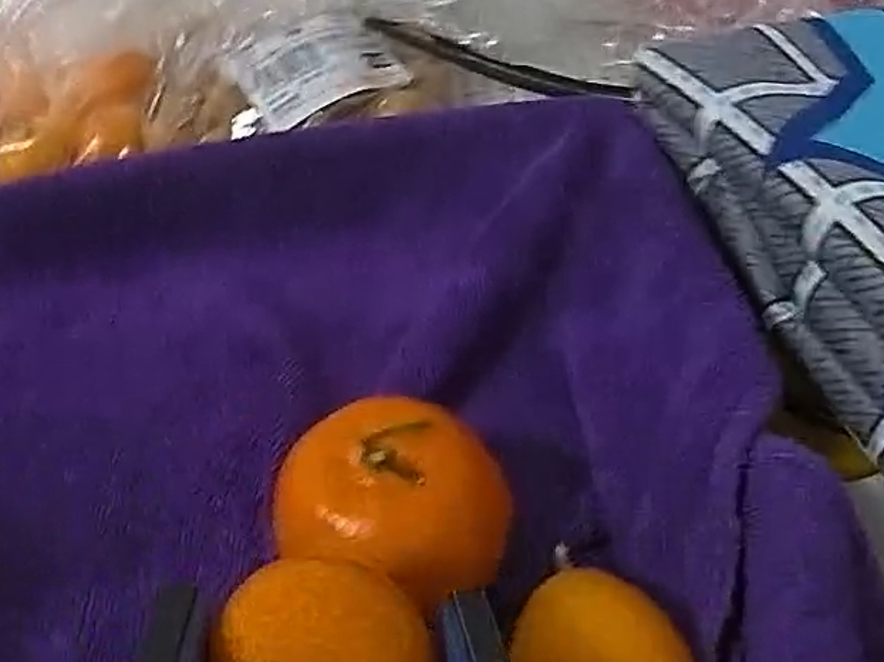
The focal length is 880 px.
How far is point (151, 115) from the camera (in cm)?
30.7
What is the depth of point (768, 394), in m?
0.140
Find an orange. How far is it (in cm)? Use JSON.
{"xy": [395, 487], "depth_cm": 14.2}
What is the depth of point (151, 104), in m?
0.311
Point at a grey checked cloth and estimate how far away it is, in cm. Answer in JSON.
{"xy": [870, 289], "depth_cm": 14.4}
